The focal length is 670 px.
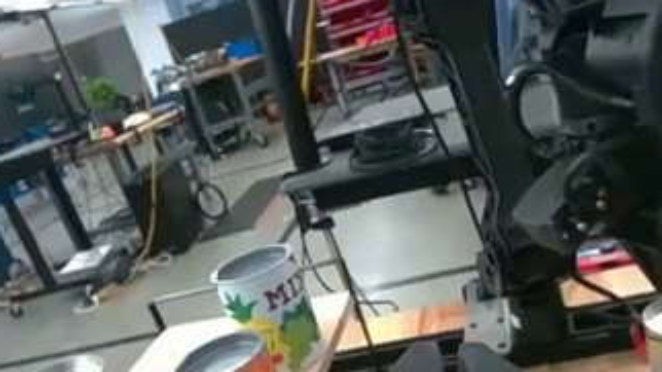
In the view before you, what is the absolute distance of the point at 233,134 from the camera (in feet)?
18.873

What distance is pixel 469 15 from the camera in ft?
1.975

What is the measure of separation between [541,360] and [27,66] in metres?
4.260

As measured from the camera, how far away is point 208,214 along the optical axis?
4.781m

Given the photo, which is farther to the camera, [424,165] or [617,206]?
[424,165]

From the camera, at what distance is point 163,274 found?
13.195 ft

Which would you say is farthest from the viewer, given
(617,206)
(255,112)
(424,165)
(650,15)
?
(255,112)

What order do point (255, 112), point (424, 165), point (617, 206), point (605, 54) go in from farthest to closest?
point (255, 112) > point (424, 165) > point (617, 206) > point (605, 54)

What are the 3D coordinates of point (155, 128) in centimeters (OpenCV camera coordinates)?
(-123.8, -39.6, 493.9)

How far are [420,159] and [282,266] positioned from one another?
60.4 cm

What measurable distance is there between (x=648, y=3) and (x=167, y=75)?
525.1 cm

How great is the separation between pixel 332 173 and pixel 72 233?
3536 mm

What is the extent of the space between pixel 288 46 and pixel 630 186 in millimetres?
766

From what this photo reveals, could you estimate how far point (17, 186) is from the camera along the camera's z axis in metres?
4.170

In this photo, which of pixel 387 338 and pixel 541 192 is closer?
pixel 541 192

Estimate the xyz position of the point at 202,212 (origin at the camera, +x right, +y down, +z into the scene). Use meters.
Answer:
(-0.868, 0.194, 4.667)

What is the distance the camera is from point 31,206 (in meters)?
4.556

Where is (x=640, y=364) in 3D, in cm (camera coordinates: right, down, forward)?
(29.4, 16.9, 59.5)

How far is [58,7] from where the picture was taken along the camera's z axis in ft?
16.911

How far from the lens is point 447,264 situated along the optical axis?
10.064 feet

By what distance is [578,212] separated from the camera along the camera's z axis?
1.345 ft

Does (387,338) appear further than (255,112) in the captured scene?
No

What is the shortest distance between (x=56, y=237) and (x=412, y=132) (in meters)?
3.959
